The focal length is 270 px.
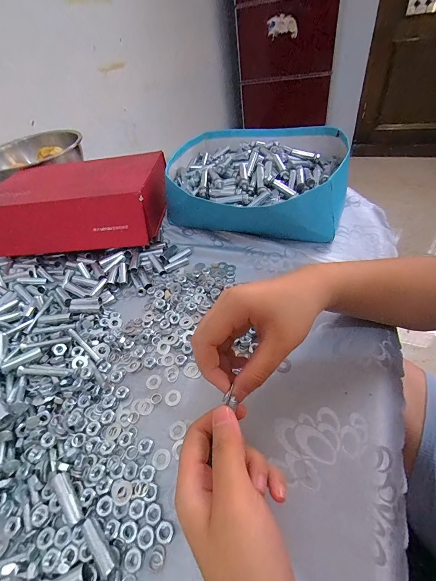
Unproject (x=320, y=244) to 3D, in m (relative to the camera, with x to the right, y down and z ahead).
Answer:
(0.153, -0.070, 0.411)

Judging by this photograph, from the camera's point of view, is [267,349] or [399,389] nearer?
[267,349]

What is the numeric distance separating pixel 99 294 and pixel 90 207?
135 millimetres

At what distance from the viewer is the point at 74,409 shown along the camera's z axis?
277mm

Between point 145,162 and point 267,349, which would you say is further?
point 145,162

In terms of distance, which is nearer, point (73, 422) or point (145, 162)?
point (73, 422)

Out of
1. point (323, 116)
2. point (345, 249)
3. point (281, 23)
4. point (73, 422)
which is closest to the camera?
point (73, 422)

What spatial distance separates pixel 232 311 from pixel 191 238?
0.958 feet

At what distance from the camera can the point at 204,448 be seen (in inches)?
7.24

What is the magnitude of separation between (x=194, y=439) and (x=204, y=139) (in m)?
0.55

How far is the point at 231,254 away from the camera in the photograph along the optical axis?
1.374ft

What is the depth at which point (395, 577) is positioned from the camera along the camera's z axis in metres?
0.18

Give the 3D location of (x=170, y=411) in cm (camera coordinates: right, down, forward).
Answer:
(-4.7, 12.0, 27.1)

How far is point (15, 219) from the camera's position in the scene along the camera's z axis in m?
0.43

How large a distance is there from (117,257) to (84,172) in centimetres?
19.3

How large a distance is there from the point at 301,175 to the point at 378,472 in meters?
0.39

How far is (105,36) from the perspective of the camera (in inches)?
36.41

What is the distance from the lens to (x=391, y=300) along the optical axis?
267 millimetres

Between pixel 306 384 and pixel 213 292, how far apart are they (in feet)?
0.51

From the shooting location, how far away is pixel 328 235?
15.88 inches

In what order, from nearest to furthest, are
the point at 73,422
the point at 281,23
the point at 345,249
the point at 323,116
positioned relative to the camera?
1. the point at 73,422
2. the point at 345,249
3. the point at 281,23
4. the point at 323,116

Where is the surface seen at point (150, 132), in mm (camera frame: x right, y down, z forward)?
(-302, -711, 1237)

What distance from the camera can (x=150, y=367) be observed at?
0.31 metres
